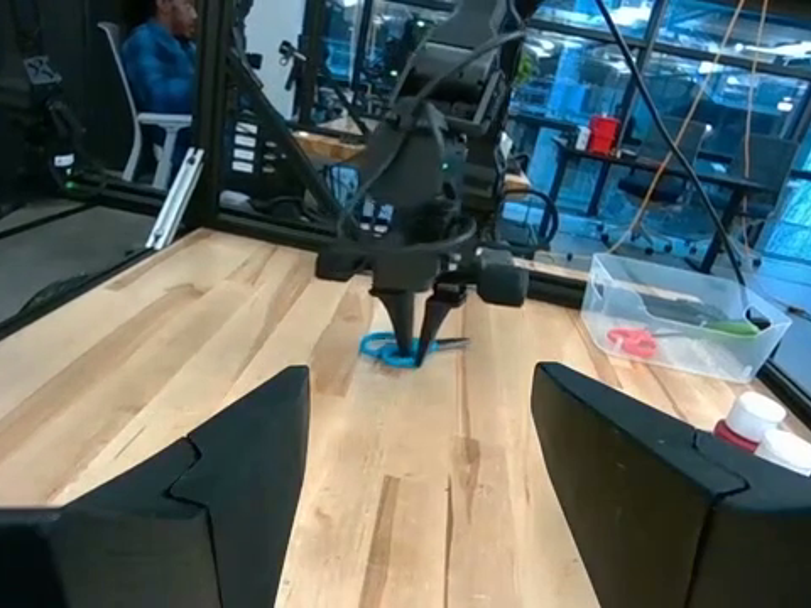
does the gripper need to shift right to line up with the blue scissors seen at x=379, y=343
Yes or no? No.
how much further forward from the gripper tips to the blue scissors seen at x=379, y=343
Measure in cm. 39.8
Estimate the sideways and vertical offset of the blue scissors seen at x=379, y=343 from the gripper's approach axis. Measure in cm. left 1.6, down 17.6
